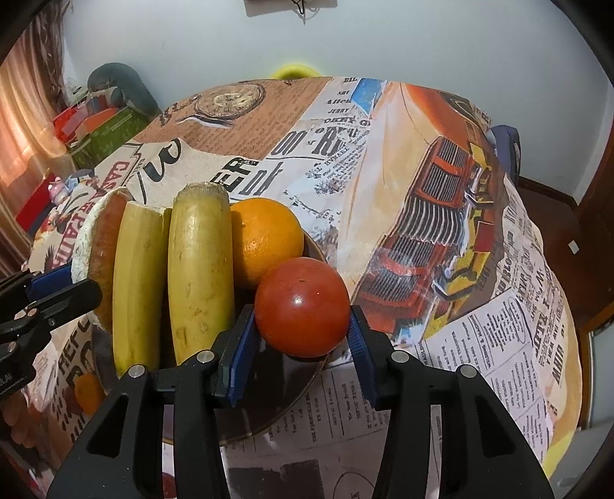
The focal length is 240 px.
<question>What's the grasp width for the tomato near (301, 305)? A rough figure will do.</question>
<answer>roughly 4 centimeters</answer>
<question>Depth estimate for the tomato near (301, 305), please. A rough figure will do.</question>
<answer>roughly 10 centimeters</answer>
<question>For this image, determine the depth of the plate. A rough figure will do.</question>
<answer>roughly 12 centimeters</answer>
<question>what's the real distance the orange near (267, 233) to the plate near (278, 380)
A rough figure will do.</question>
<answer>roughly 8 centimeters</answer>
